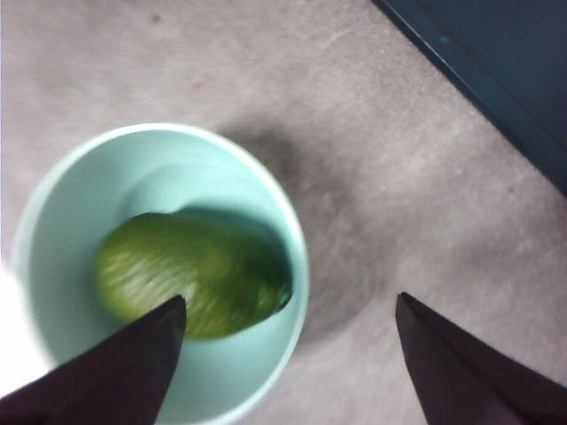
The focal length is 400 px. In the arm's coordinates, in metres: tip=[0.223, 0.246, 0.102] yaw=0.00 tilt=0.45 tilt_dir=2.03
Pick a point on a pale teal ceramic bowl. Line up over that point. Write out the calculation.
Pale teal ceramic bowl: at (158, 167)
Where the gripper would land: (307, 292)
Error right in the image ≈ -0.075 m
Error up in the image ≈ 0.050 m
Image right, in the arm's axes = (cos(yaw), sin(yaw)) = (cos(0.00), sin(0.00)) = (1.000, 0.000)
Image up, in the arm's axes = (-sin(yaw), cos(yaw)) = (0.000, 1.000)
Move = error right × image right + error up × image up = -0.075 × (1.000, 0.000) + 0.050 × (0.000, 1.000) = (-0.075, 0.050) m
New position = tip + move = (0.223, 0.246) + (-0.075, 0.050) = (0.148, 0.296) m
Distance to move = √((-0.075)² + 0.050²) = 0.090 m
Already lined up (within 0.02 m)? 0.090 ≥ 0.02, so no
